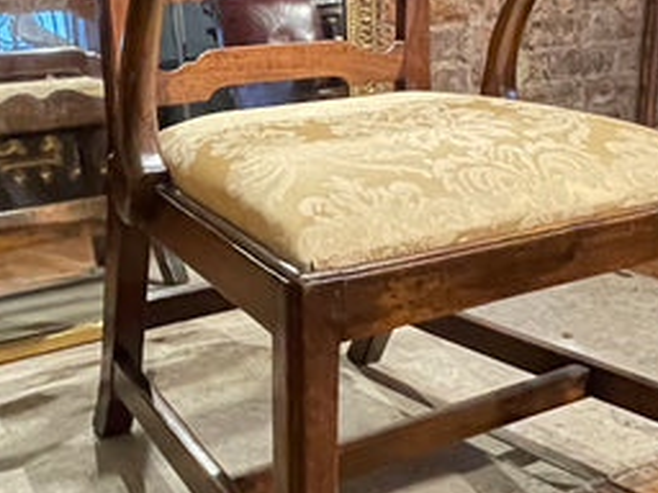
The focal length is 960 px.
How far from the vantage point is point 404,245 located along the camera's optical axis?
2.75 feet

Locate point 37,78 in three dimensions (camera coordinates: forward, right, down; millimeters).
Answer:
(1606, -503, -291)

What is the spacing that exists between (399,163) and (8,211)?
0.97 meters

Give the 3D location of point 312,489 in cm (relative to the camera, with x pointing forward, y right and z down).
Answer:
(85, -2, 21)

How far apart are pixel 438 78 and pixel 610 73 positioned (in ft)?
2.15

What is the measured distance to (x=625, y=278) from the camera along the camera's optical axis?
6.82ft

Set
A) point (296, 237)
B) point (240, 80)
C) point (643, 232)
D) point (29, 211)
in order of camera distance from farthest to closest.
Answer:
1. point (29, 211)
2. point (240, 80)
3. point (643, 232)
4. point (296, 237)

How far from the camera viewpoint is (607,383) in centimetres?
122

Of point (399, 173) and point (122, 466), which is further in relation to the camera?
point (122, 466)

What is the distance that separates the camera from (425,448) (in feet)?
3.51

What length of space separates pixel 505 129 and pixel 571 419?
0.61 m

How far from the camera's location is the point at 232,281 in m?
0.89

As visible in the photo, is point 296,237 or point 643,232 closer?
point 296,237

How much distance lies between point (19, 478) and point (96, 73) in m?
0.72

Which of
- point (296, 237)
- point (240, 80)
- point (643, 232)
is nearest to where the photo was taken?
point (296, 237)

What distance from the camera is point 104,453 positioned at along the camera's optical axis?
1335mm

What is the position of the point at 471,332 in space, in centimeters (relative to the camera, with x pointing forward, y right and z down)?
(138, 20, 12)

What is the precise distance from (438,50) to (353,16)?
31cm

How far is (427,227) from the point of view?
850 millimetres

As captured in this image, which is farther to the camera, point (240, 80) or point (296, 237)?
point (240, 80)

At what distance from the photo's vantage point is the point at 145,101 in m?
0.99

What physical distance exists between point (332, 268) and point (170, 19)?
3.09ft

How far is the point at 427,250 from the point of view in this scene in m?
0.85
